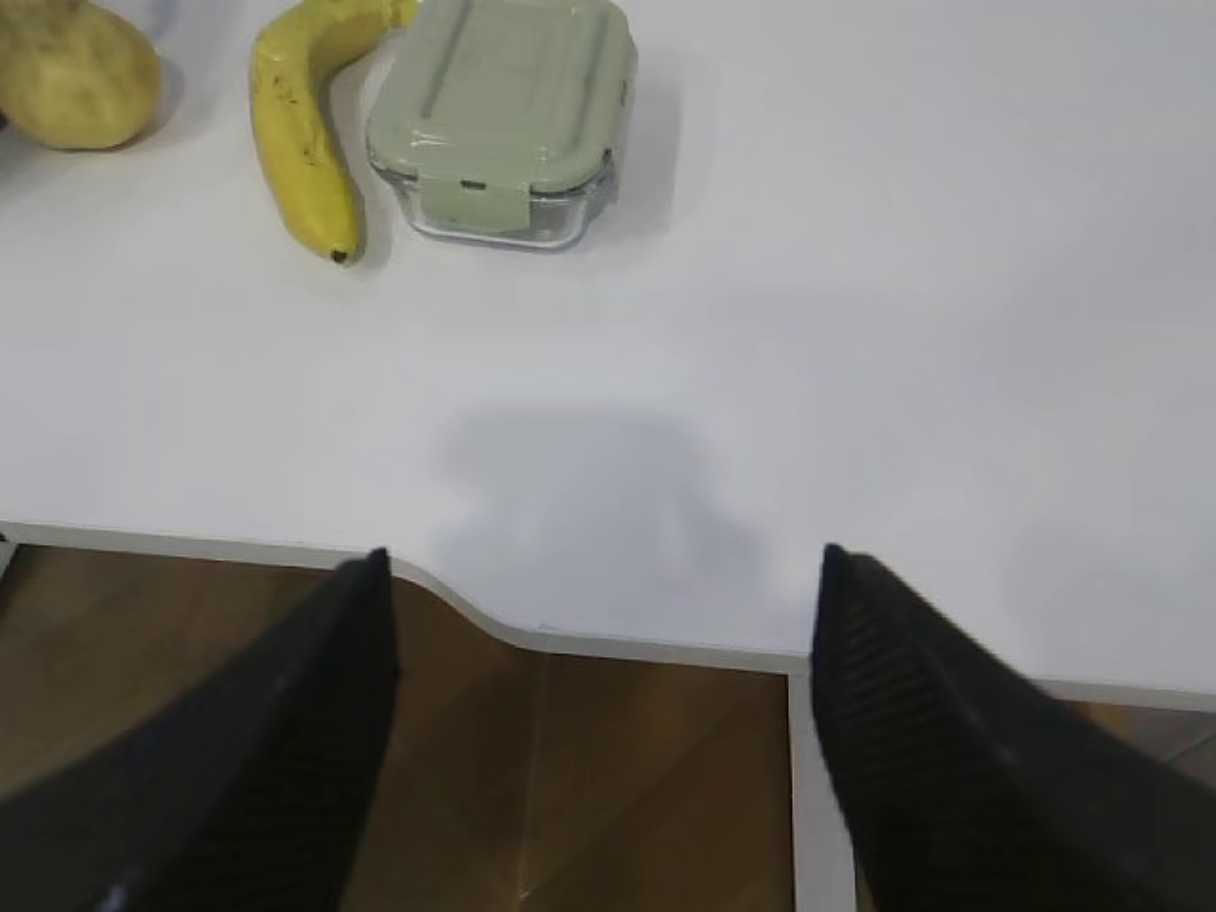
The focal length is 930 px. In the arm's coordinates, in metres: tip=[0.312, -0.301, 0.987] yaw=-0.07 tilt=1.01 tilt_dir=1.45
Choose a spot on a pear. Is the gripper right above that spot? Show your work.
Pear: pixel (75, 71)
Spot straight below the gripper: (545, 863)
Error right in the picture: about -0.219 m
Error up in the picture: about 0.322 m
Picture right, in the arm's axes = (cos(yaw), sin(yaw)) = (cos(-0.07), sin(-0.07)) = (0.998, -0.070)
Picture up, in the arm's axes = (-sin(yaw), cos(yaw)) = (0.070, 0.998)
Move = error right * picture right + error up * picture up = -0.219 * (0.998, -0.070) + 0.322 * (0.070, 0.998) = (-0.196, 0.337) m
New position = tip + move = (0.312, -0.301) + (-0.196, 0.337) = (0.116, 0.036) m
Length of the move = sqrt((-0.196)^2 + 0.337^2) = 0.390 m
Lined up (within 0.02 m)? 0.390 >= 0.02, so no
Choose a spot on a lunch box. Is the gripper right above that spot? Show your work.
Lunch box: pixel (504, 114)
Spot straight below the gripper: (545, 863)
Error right in the picture: about -0.025 m
Error up in the picture: about 0.287 m
Picture right, in the arm's axes = (cos(yaw), sin(yaw)) = (cos(-0.07), sin(-0.07)) = (0.998, -0.070)
Picture up, in the arm's axes = (-sin(yaw), cos(yaw)) = (0.070, 0.998)
Move = error right * picture right + error up * picture up = -0.025 * (0.998, -0.070) + 0.287 * (0.070, 0.998) = (-0.005, 0.288) m
New position = tip + move = (0.312, -0.301) + (-0.005, 0.288) = (0.307, -0.013) m
Length of the move = sqrt((-0.005)^2 + 0.288^2) = 0.288 m
Lined up (within 0.02 m)? 0.288 >= 0.02, so no
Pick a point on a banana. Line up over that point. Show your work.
Banana: pixel (303, 133)
Spot straight below the gripper: (545, 863)
Error right in the picture: about -0.116 m
Error up in the picture: about 0.300 m
Picture right, in the arm's axes = (cos(yaw), sin(yaw)) = (cos(-0.07), sin(-0.07)) = (0.998, -0.070)
Picture up, in the arm's axes = (-sin(yaw), cos(yaw)) = (0.070, 0.998)
Move = error right * picture right + error up * picture up = -0.116 * (0.998, -0.070) + 0.300 * (0.070, 0.998) = (-0.095, 0.308) m
New position = tip + move = (0.312, -0.301) + (-0.095, 0.308) = (0.217, 0.007) m
Length of the move = sqrt((-0.095)^2 + 0.308^2) = 0.322 m
Lined up already (within 0.02 m)? 0.322 >= 0.02, so no
